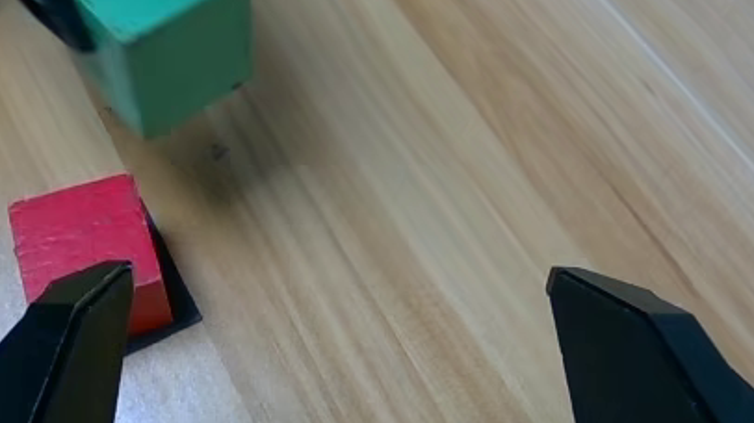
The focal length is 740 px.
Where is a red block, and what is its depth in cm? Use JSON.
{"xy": [69, 230], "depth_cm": 21.8}
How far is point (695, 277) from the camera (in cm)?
27.3
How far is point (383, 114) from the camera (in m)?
0.30
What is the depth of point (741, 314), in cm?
26.6
